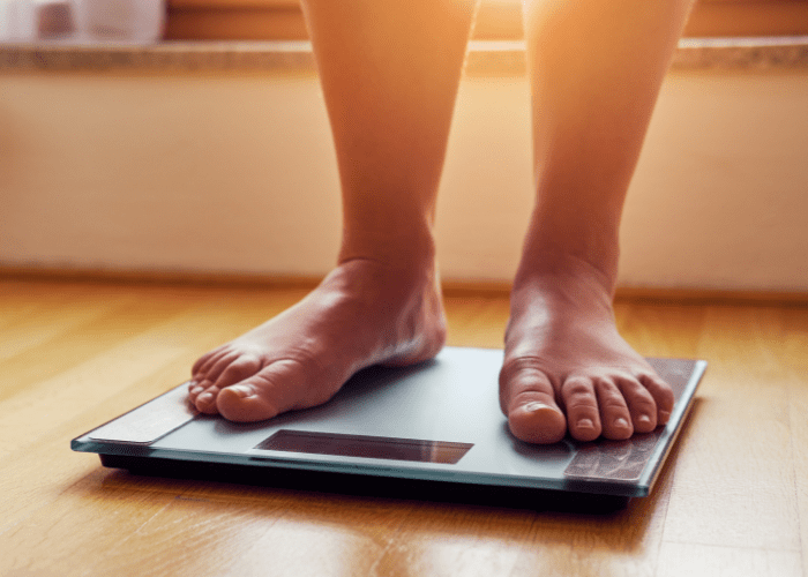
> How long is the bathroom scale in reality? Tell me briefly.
around 31.0 cm
